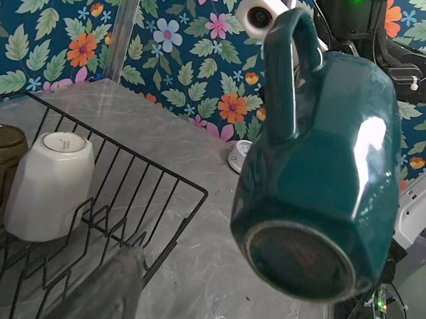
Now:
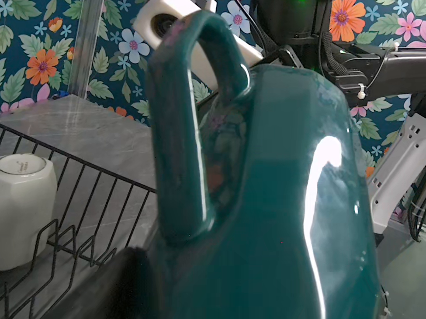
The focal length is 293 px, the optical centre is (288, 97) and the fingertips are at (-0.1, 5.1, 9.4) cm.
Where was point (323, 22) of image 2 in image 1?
[377, 20]
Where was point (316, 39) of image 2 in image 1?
[371, 35]
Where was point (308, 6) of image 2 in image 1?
[364, 5]
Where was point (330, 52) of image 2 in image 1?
[384, 47]
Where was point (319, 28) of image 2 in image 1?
[374, 25]
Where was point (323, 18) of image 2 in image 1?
[377, 16]
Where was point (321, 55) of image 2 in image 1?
[375, 49]
